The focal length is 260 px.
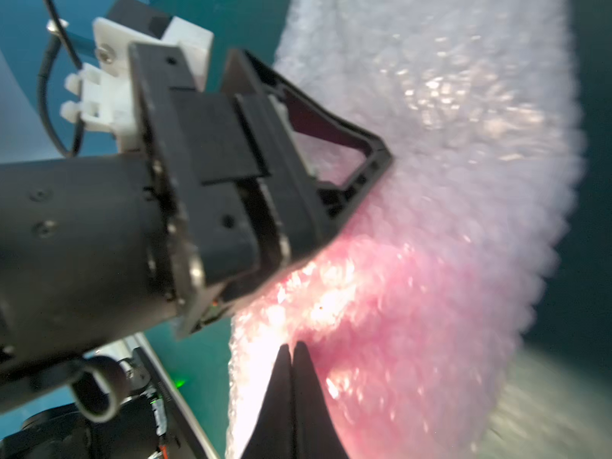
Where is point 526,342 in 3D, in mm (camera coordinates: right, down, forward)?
(98, 47, 126)

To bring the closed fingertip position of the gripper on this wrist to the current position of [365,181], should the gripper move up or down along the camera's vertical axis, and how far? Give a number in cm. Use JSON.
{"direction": "up", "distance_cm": 6.4}

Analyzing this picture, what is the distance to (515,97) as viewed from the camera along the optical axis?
0.093 m

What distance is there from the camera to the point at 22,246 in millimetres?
58

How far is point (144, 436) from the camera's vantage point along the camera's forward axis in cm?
29.5

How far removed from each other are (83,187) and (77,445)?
331mm

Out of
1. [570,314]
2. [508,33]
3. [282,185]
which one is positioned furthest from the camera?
[570,314]

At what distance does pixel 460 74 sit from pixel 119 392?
0.512 feet

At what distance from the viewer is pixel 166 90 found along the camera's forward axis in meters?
0.069

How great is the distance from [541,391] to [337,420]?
9.0cm

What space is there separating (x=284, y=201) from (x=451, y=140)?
7.5 cm

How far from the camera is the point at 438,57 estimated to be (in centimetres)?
10.1

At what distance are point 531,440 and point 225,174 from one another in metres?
0.168

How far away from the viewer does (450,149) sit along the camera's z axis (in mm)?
105

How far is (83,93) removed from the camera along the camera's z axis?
3.85 inches

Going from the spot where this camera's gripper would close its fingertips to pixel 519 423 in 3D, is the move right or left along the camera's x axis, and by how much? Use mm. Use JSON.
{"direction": "right", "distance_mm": 103}

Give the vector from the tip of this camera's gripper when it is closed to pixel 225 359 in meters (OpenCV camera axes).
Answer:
(-0.072, 0.071, 0.154)

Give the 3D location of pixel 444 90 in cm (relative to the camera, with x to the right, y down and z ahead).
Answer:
(5.2, -5.0, 10.1)

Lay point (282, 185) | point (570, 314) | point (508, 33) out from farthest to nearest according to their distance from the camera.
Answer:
point (570, 314) → point (508, 33) → point (282, 185)

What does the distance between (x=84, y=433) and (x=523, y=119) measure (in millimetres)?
424

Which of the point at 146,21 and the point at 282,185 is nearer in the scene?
the point at 282,185

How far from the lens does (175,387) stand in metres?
0.304

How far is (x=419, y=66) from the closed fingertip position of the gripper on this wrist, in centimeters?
12.0

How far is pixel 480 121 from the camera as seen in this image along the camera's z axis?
9.8 centimetres

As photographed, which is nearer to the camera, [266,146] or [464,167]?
[266,146]

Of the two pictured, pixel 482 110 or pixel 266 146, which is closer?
pixel 266 146

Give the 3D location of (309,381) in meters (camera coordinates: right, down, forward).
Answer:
(0.001, 0.041, 0.077)
